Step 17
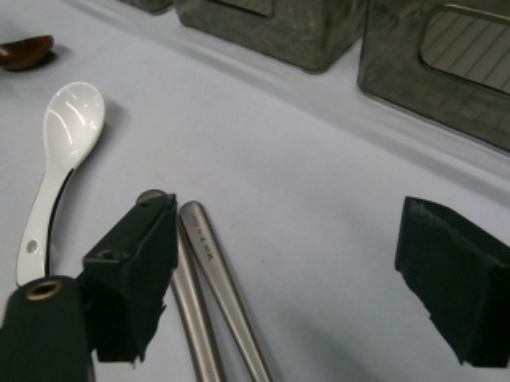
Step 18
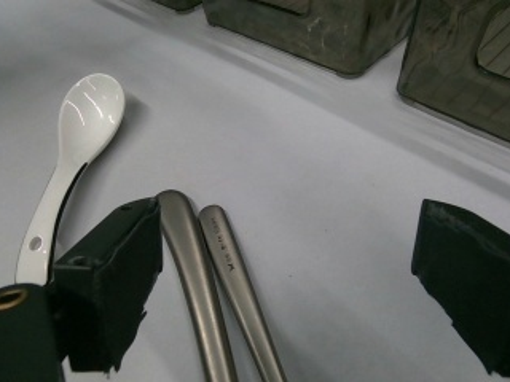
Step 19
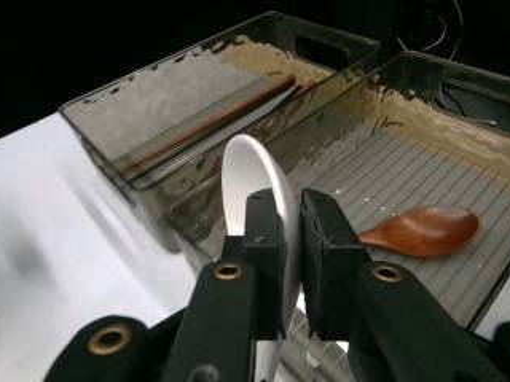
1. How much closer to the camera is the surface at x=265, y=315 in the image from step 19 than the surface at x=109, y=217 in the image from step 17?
11.1 cm
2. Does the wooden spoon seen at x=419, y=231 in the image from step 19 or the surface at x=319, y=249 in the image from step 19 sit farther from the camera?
The wooden spoon seen at x=419, y=231 in the image from step 19
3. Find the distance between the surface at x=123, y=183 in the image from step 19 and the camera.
About 23.3 cm
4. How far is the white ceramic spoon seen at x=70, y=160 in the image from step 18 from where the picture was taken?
About 18.5 cm
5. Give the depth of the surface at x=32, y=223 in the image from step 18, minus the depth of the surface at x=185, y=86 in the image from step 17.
-8.4 cm
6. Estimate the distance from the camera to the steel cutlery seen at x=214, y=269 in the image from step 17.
About 15.6 cm
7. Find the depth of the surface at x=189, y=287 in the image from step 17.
About 15.3 cm
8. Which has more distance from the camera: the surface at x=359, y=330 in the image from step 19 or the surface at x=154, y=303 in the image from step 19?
The surface at x=154, y=303 in the image from step 19
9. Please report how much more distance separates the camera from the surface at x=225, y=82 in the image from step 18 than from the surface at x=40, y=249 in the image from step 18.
About 7.9 cm
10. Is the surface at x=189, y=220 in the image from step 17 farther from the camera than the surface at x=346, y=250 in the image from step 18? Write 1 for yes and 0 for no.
1
